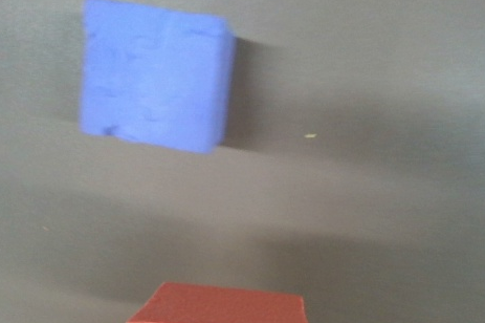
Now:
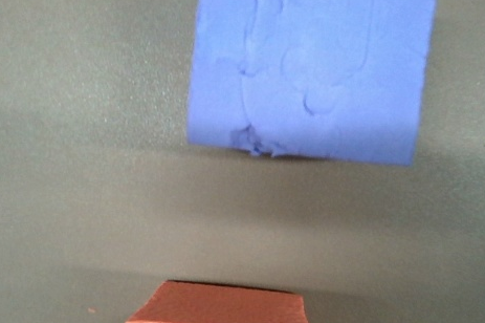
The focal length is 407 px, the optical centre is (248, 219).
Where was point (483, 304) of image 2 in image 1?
[303, 241]
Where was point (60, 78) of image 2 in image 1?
[18, 70]
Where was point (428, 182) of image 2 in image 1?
[267, 158]
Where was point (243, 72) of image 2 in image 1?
[111, 95]
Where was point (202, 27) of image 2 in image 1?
[87, 67]
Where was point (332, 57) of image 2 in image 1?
[161, 89]
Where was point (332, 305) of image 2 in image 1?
[203, 235]
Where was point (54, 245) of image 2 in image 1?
[18, 184]
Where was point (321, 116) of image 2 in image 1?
[156, 123]
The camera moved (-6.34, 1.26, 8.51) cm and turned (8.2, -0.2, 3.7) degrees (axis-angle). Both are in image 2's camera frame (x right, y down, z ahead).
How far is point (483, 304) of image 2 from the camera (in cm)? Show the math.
In image 1: (303, 241)
Lens distortion: small
Without the rotation = (303, 241) rotated by (-8.2, 0.2, -3.7) degrees = (309, 297)
Parallax in x = 309 − 483 = -174 px
Pixels from centre = 309 − 248 = 61 px
Depth = (focal length × move right − pixels from centre × move ahead) / parallax = (407 × (-6.34) − 61 × 8.51) / (-174) = (-2580.38 − 519.11) / (-174) = -3099.49 / (-174) = 17.8 cm
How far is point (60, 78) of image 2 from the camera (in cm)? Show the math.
In image 1: (18, 70)
Lens distortion: small
Without the rotation = (18, 70) rotated by (-8.2, 0.2, -3.7) degrees = (22, 148)
Parallax in y = 148 − 78 = 70 px
Pixels from centre = 148 − 219 = -71 px
Depth = (focal length × move down − pixels from centre × move ahead) / parallax = (407 × 1.26 − (-71) × 8.51) / 70 = (512.82 − (-604.21)) / 70 = 1117.03 / 70 = 16.0 cm
